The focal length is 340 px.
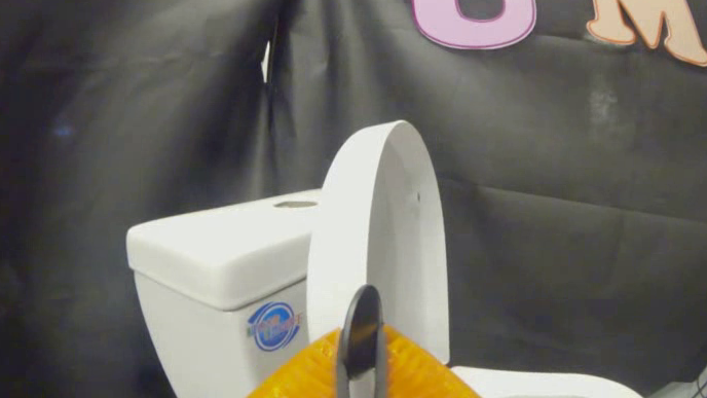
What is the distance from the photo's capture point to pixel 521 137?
60.2 cm

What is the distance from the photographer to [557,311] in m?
0.579

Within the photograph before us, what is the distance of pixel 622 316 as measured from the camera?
0.506 metres

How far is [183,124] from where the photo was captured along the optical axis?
469 mm

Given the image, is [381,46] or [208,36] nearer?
[208,36]

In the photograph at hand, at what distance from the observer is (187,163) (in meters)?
0.486

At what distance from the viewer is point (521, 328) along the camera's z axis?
0.615 metres

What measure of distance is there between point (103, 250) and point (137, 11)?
42.5 cm

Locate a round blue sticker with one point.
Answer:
[272, 325]

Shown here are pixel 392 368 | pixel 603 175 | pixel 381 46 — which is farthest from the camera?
pixel 381 46

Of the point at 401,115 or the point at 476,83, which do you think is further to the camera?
the point at 401,115

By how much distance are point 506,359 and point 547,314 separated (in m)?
0.159

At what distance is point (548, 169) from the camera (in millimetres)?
582

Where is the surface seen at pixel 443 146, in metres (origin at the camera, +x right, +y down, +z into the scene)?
(0.186, -0.126, 0.675)

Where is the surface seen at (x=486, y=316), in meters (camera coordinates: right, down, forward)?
(0.289, 0.292, 0.652)

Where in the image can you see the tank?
(210, 259)

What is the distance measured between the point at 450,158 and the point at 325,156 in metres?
0.260

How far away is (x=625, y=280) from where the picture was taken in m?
0.507

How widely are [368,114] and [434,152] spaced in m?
0.177
